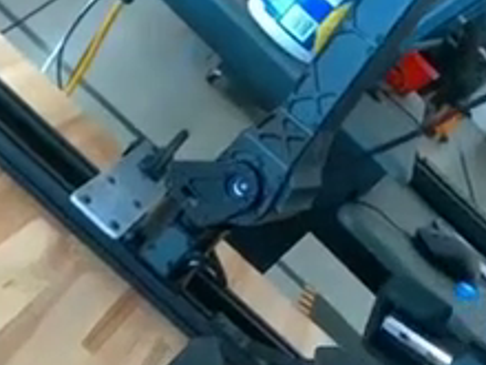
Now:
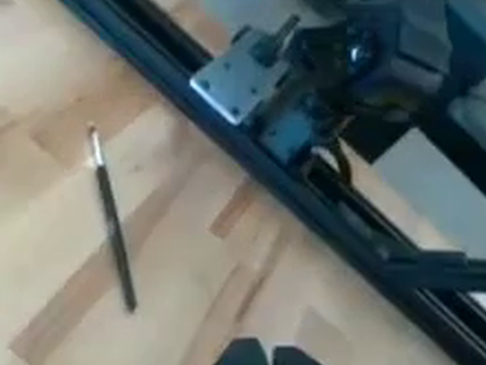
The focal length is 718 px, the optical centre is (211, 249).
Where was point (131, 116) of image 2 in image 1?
[9, 231]
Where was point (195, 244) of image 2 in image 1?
[64, 360]
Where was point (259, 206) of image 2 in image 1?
[137, 318]
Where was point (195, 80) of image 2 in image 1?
[76, 196]
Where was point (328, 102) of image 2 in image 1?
[203, 222]
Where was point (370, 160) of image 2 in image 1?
[262, 266]
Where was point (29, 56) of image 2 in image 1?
out of view
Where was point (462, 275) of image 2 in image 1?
out of view
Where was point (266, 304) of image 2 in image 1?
out of view
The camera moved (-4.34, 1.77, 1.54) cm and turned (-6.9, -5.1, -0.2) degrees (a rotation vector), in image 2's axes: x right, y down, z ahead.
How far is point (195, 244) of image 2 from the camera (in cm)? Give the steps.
Same point in image 1: (64, 360)
Lens distortion: small
Corrected for the turn = (64, 360) rotated by (6.9, 5.1, 0.2) degrees = (131, 271)
Parallax in x = 131 - 195 = -64 px
Pixels from centre = 131 - 211 = -80 px
Depth = (focal length * move right - pixels from centre * move ahead) / parallax = (718 * (-4.34) - (-80) * 1.54) / (-64) = (-3116.12 - (-123.2)) / (-64) = -2992.92 / (-64) = 46.8 cm
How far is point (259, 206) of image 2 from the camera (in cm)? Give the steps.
Same point in image 1: (137, 318)
Lens distortion: small
Corrected for the turn = (137, 318) rotated by (6.9, 5.1, 0.2) degrees = (201, 231)
Parallax in x = 201 - 259 = -58 px
Pixels from centre = 201 - 211 = -10 px
Depth = (focal length * move right - pixels from centre * move ahead) / parallax = (718 * (-4.34) - (-10) * 1.54) / (-58) = (-3116.12 - (-15.4)) / (-58) = -3100.72 / (-58) = 53.5 cm
